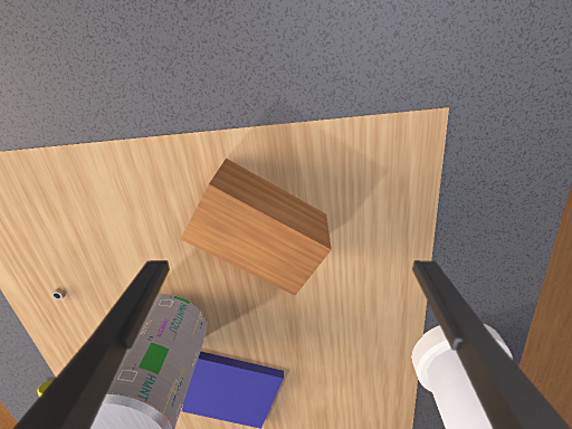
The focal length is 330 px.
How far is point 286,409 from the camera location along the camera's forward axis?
39.6 cm

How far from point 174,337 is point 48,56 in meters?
0.23

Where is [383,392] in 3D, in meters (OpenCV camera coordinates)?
(0.111, 0.202, 0.374)

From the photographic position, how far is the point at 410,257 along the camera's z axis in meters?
0.29

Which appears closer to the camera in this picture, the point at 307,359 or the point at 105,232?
the point at 105,232

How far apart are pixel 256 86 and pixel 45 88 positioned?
153 mm

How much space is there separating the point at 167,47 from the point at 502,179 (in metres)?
0.26

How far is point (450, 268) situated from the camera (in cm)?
29.4

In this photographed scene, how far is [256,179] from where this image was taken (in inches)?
9.99

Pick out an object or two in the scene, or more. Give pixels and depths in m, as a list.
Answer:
- nut (58, 294): 0.327 m
- can (155, 369): 0.250 m
- block (259, 228): 0.221 m
- tile (231, 390): 0.369 m

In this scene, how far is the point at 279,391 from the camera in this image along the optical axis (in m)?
0.38

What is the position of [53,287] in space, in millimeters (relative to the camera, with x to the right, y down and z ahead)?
(-228, 72, 323)

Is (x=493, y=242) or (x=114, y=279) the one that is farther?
(x=114, y=279)

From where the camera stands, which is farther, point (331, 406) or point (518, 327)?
point (331, 406)

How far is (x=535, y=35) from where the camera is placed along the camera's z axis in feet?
0.69

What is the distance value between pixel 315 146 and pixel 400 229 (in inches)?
4.01

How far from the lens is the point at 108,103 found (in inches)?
9.49

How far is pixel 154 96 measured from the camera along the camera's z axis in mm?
238
